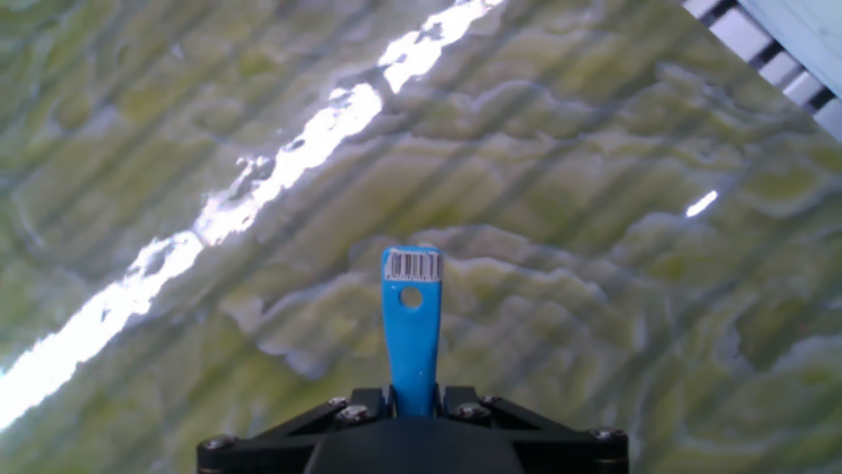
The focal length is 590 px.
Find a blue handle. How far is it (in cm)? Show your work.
Position in the image: (416, 333)
Edge pixels: (384, 331), (438, 331)
Apparent size = 438 − 384 = 54 px
Real size ≈ 1.4 cm
Depth = focal length × real size / apparent size = 590 × 1.4 / 54 = 15.3 cm
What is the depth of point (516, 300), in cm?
35.0
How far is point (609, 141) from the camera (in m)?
0.359
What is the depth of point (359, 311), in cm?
36.2
